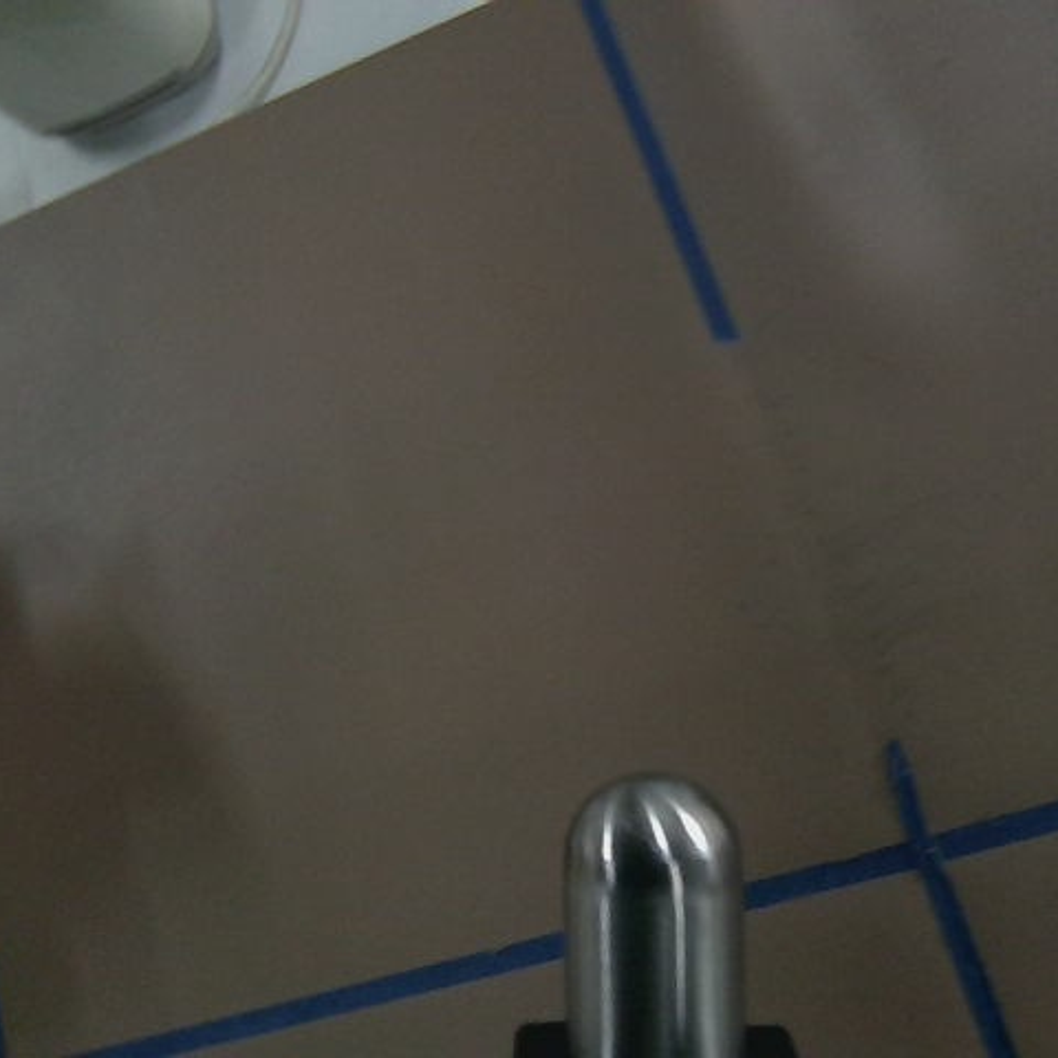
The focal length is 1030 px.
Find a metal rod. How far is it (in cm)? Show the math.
Position in the image: (653, 847)
Opposite edges: (567, 918), (739, 918)
Size in the image = 739 - 567 = 172 px
Actual size ≈ 2.2 cm
Depth = focal length * actual size / size in the image = 1030 * 2.2 / 172 = 13.2 cm
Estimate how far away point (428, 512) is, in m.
0.438
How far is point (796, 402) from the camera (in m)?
0.411
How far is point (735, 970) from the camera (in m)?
0.126
